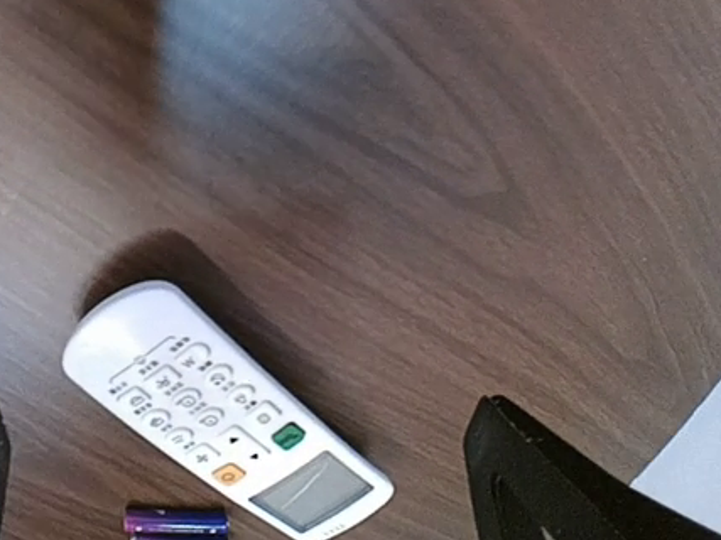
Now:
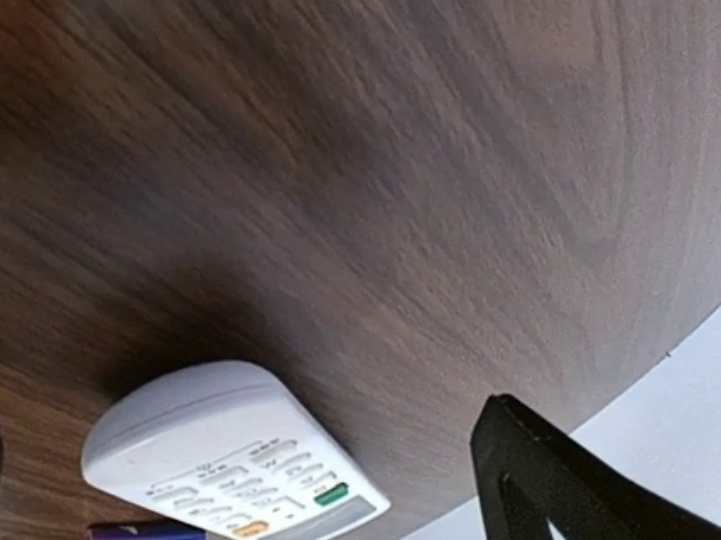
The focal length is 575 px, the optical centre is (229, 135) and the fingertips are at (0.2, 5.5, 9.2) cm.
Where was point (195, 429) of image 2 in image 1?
[121, 321]
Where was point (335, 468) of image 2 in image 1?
[272, 398]
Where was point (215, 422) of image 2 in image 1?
[134, 316]
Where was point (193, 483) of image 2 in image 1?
[139, 381]
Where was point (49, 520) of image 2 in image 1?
[90, 495]
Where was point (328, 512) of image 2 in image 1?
[305, 470]
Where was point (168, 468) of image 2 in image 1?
[115, 361]
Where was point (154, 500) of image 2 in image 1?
[117, 400]
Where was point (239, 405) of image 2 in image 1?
[146, 299]
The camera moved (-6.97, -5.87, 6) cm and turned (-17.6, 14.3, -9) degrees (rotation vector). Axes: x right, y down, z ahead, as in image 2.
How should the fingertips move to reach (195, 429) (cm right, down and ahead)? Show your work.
Same point in image 1: (121, 321)
Lens distortion: significant, but it mostly cancels in the depth
Without the rotation = (121, 321) rotated by (17.6, -14.3, 9) degrees = (-45, 115)
Parallax in y = 115 − 429 = -314 px
Pixels from centre = 115 − 135 = -20 px
Depth = (focal length × move down − pixels from centre × move ahead) / parallax = (575 × (-5.87) − (-20) × 6) / (-314) = (-3375.25 − (-120)) / (-314) = -3255.25 / (-314) = 10.4 cm
Right of the camera ≈ -0.7 cm
Down from the camera ≈ 5.9 cm
Offset = (right, down, depth) − fingertips = (-0.7, 5.9, 10.4) − (0.2, 5.5, 9.2) = (-0.9, 0.4, 1.2) cm
Is that point where the fingertips would close? maybe
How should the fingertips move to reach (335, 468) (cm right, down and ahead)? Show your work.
Same point in image 1: (272, 398)
Lens distortion: too large to triangulate
Depth ≈ 12.8 cm
Right of the camera ≈ 2.7 cm
Down from the camera ≈ 8.5 cm
Offset = (right, down, depth) − fingertips = (2.7, 8.5, 12.8) − (0.2, 5.5, 9.2) = (2.5, 3.0, 3.6) cm
Is that point where the fingertips would close? no
